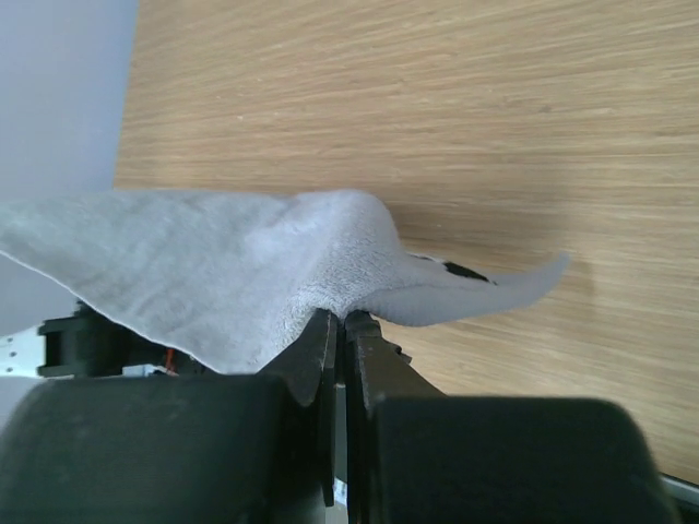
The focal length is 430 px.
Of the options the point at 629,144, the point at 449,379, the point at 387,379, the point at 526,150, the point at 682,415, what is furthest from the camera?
the point at 449,379

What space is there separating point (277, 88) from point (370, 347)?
481 millimetres

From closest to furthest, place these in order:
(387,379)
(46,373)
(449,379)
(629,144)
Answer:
(387,379) < (629,144) < (449,379) < (46,373)

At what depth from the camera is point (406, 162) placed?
401 millimetres

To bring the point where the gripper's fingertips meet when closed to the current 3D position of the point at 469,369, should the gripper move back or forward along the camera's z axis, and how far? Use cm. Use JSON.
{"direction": "forward", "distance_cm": 20.4}

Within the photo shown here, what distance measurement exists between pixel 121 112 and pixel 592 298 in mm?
855

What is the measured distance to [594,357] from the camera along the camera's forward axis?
30.0cm

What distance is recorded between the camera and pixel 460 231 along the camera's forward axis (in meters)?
0.365

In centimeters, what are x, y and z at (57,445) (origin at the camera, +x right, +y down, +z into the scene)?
(-2.2, 1.4, 3.1)

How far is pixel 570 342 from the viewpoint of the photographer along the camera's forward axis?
30.9cm

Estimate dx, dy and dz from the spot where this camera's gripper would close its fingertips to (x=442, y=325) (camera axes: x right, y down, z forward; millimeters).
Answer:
(82, 38, 220)

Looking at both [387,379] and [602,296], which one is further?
[602,296]

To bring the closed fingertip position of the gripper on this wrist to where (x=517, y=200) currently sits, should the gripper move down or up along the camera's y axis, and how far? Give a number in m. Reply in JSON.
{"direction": "up", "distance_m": 0.067}

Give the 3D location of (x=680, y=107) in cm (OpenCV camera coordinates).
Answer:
(21.8, -10.2, 28.0)

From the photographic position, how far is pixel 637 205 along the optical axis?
29.0 centimetres

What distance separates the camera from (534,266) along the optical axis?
1.075 feet

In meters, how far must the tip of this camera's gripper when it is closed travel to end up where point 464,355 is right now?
0.236

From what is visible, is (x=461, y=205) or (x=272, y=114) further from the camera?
(x=272, y=114)

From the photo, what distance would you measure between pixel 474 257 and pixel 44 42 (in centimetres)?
79.1

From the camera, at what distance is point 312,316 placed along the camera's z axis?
0.460 feet

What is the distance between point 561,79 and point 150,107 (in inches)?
24.55

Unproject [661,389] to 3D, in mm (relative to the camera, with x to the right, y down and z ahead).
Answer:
(202, 83, 276)

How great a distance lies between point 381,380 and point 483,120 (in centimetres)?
33.0

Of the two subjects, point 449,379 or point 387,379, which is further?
point 449,379

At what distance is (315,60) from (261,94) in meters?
0.089

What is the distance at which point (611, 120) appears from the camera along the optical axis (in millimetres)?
303

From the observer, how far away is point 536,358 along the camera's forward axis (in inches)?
12.69
